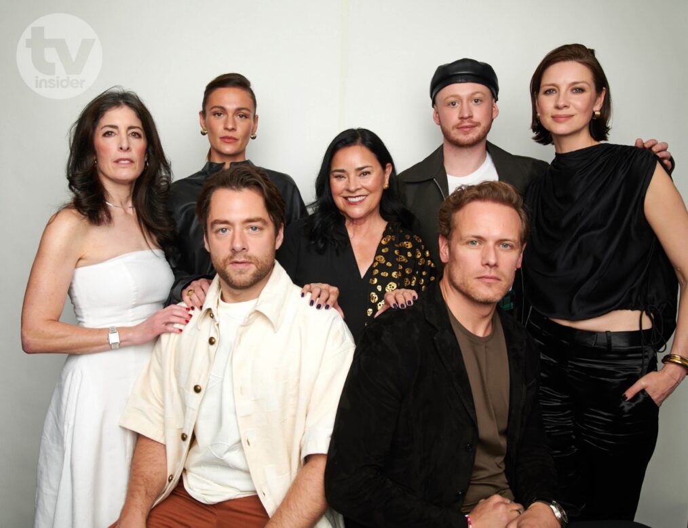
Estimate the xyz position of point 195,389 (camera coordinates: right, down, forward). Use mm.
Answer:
(-498, 420, 2049)

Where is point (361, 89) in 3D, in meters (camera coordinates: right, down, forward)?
(0.11, -1.09, 3.83)

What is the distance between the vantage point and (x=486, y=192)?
6.79ft

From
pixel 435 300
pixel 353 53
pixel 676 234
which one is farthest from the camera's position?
pixel 353 53

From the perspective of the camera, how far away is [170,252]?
2668 millimetres

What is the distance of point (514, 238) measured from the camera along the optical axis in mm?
2035

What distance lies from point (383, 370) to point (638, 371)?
1.17 meters

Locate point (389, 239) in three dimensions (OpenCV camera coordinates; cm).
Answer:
(20, -10, 267)

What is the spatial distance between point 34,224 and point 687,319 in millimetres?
3604

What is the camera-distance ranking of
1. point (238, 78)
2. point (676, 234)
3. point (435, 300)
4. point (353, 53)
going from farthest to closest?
point (353, 53), point (238, 78), point (676, 234), point (435, 300)

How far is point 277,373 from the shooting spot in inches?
79.7

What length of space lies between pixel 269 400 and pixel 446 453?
1.93 ft

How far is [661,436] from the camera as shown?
382 centimetres

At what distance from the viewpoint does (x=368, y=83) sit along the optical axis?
3832 millimetres

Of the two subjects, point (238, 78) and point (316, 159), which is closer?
point (238, 78)

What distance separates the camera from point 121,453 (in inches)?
91.2

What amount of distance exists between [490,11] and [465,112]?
46.2 inches

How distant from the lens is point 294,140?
12.6 feet

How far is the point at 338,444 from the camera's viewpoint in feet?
5.97

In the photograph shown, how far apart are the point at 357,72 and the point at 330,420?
8.35 feet

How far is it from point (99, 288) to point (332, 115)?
6.58ft

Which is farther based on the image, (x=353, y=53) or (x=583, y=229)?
(x=353, y=53)
